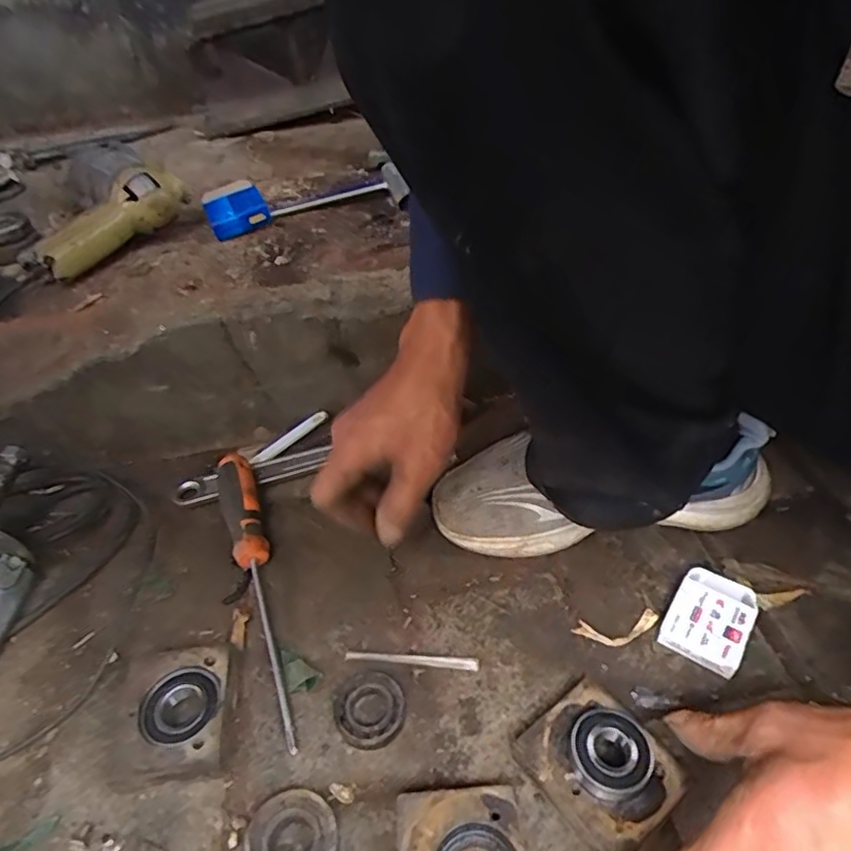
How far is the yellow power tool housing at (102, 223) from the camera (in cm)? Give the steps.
Edge pixels: (51, 275), (174, 175)
True span across the view ≈ 14.1 cm
Apparent span = √((174 − 51)² + (275 − 175)²) = 159 px
Focal length ≈ 610 px
Distance = focal length × true span / apparent span = 610 × 14.1 / 159 = 54.1 cm
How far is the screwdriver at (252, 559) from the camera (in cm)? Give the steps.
Edge pixels: (229, 453), (294, 755)
True span across the view ≈ 23.7 cm
Apparent span = √((294 − 229)² + (755 − 453)²) = 309 px
Distance = focal length × true span / apparent span = 610 × 23.7 / 309 = 46.8 cm
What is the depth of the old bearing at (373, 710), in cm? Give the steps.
Edge pixels: (369, 670), (369, 750)
True span across the view ≈ 5.3 cm
Apparent span = 750 − 670 = 80 px
Distance = focal length × true span / apparent span = 610 × 5.3 / 80 = 40.4 cm
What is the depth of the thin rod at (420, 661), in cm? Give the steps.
Edge pixels: (345, 652), (479, 665)
True span across the view ≈ 9.4 cm
Apparent span = √((479 − 345)² + (665 − 652)²) = 135 px
Distance = focal length × true span / apparent span = 610 × 9.4 / 135 = 42.5 cm
